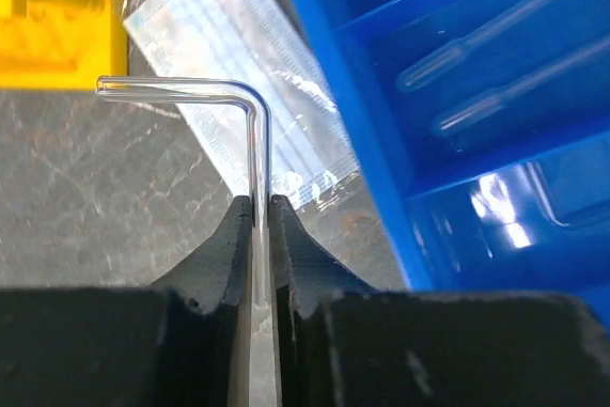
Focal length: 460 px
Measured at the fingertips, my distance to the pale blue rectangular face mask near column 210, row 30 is 180 mm.
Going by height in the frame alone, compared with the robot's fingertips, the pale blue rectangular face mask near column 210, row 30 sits higher.
